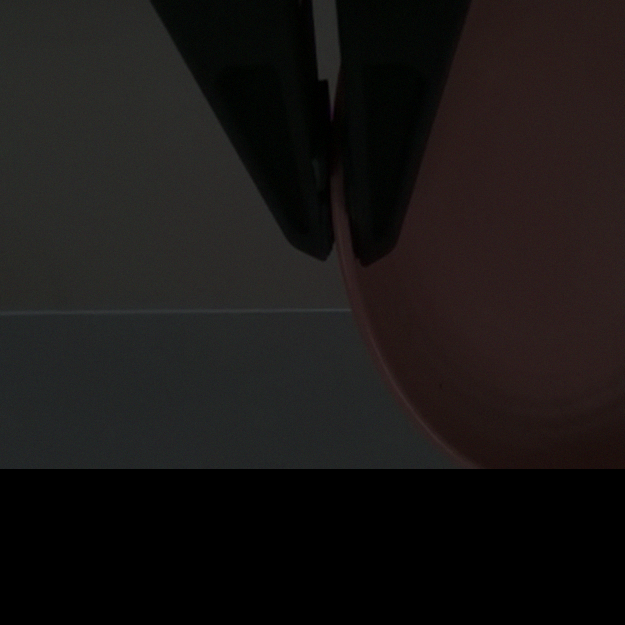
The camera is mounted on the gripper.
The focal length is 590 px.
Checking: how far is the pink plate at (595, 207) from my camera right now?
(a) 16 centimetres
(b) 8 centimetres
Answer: a
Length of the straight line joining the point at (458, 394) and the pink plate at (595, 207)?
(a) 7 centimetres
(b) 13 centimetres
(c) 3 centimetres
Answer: a
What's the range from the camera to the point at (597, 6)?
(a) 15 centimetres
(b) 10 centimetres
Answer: a
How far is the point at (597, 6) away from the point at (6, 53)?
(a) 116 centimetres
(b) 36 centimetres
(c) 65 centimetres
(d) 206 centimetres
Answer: b
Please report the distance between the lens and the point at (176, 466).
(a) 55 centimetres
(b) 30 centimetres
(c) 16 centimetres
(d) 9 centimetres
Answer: a
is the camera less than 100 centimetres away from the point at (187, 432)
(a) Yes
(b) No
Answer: a
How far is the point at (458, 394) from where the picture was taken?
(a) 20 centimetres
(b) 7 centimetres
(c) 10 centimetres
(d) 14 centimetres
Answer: d
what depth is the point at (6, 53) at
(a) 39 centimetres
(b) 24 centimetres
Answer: a
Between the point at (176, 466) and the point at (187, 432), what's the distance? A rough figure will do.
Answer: 3 centimetres
